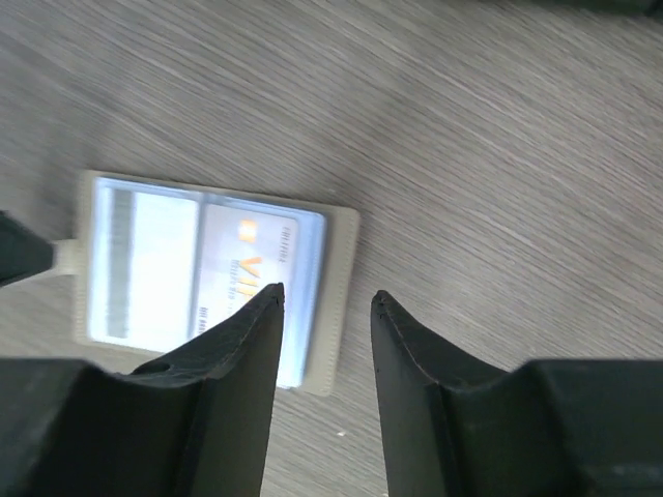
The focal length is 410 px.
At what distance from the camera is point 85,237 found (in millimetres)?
233

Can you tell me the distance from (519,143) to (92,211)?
9.39 inches

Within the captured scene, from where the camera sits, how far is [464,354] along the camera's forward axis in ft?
0.28

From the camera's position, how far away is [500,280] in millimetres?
223

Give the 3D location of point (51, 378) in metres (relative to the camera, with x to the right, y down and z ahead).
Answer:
(-0.023, 0.011, 0.033)

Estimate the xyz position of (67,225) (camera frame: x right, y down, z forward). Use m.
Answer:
(-0.153, -0.013, 0.232)

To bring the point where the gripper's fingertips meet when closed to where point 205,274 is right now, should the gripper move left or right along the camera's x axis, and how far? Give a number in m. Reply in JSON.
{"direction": "left", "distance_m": 0.066}

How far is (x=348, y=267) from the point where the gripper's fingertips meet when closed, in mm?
79

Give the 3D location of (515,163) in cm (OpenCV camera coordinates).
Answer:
(9.6, -4.5, 21.3)

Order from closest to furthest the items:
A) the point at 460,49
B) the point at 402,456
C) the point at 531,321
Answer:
the point at 402,456, the point at 460,49, the point at 531,321

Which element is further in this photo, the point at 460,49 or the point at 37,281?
the point at 37,281

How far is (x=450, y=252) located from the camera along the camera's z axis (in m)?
0.22

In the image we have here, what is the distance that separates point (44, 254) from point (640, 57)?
1.031ft

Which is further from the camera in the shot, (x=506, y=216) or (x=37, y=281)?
(x=37, y=281)

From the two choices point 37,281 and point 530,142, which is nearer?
point 530,142

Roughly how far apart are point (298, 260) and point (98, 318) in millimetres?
125

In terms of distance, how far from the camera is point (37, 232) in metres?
0.23

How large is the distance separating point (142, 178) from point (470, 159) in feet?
0.59

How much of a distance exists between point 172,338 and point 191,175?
0.09 meters

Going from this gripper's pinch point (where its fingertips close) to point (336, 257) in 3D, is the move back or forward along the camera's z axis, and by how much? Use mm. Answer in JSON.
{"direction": "forward", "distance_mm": 77}

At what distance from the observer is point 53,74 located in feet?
0.72

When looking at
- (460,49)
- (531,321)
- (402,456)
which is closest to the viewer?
(402,456)

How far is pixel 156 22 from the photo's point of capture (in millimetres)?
212

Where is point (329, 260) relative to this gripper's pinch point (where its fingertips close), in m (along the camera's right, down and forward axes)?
(0.001, -0.011, 0.078)

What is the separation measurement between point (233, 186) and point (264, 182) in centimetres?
1.8

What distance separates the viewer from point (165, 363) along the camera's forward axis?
76 mm

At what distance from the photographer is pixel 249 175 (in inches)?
8.74
